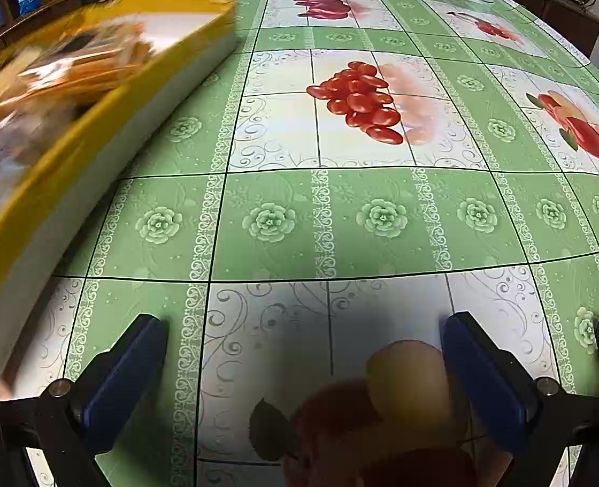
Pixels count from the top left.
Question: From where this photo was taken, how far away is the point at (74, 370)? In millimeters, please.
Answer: 103 mm.

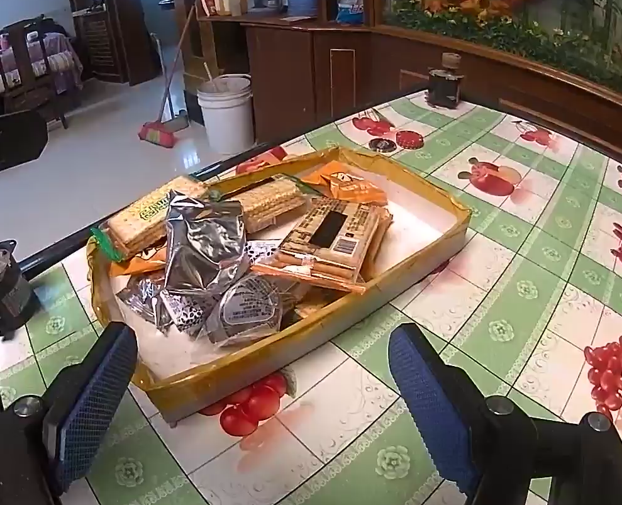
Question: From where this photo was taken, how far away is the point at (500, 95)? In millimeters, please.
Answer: 1120 mm.

